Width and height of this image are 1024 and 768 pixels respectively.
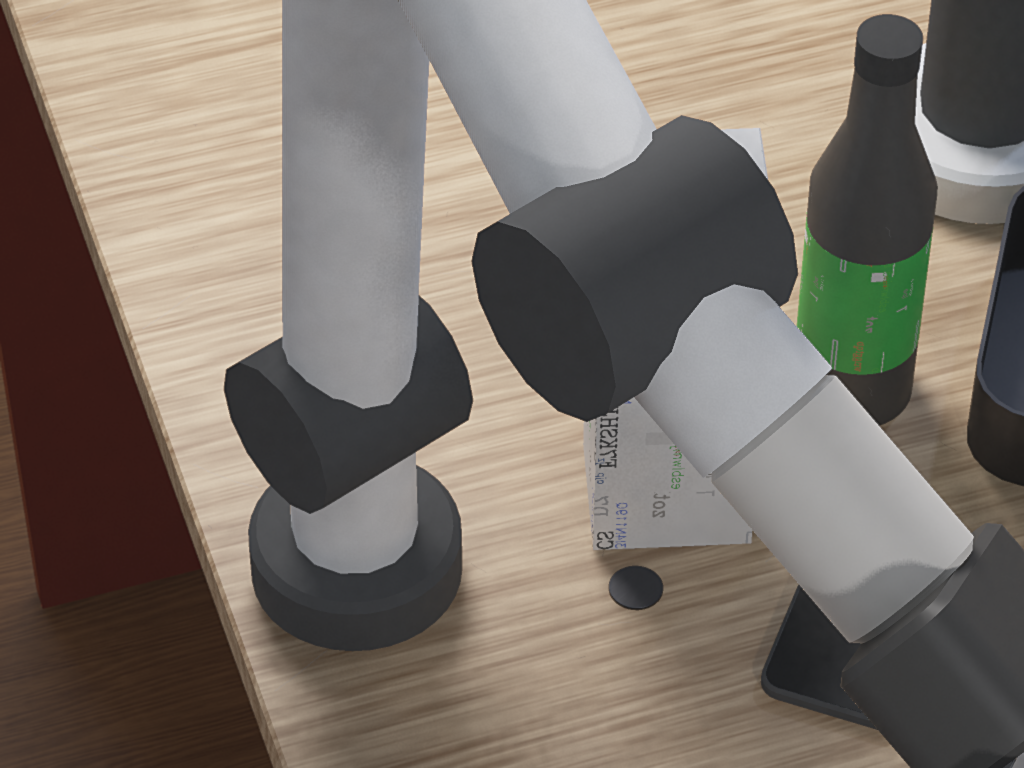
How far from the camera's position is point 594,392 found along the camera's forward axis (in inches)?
45.63

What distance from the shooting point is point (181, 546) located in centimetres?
261.3

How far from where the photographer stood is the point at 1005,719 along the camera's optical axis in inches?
44.34

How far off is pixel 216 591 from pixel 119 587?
1.00 m

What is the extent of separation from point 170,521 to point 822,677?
3.559 feet

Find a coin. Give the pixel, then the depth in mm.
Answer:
[635,587], 1624 mm

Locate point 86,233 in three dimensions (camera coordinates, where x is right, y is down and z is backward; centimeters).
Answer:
(-22.3, -7.9, -181.0)

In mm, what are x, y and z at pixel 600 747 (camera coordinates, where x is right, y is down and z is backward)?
(40, 165, -1564)

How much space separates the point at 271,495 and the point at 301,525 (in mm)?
44

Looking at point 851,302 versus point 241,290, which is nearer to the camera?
point 851,302

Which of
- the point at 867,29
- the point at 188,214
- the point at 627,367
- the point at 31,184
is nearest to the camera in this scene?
the point at 627,367

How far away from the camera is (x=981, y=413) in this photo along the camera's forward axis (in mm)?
1658

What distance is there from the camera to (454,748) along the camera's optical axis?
156.3 centimetres

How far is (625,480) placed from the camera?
160.5 centimetres

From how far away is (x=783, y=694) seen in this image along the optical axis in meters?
1.58

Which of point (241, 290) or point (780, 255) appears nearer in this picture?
point (780, 255)

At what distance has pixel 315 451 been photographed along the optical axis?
149.2cm

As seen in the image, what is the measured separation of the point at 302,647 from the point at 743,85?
17.54 inches
